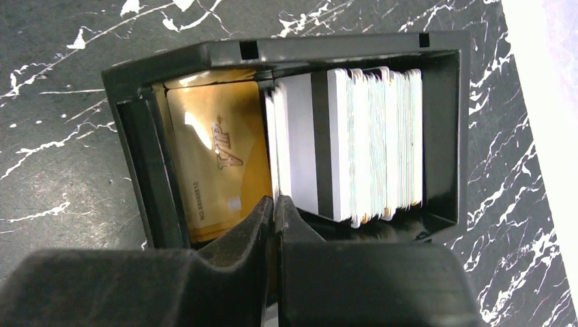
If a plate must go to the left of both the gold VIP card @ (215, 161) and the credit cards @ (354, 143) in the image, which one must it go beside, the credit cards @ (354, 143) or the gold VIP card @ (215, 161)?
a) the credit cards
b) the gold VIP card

b

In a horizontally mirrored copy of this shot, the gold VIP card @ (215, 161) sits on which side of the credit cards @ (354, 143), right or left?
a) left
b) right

b

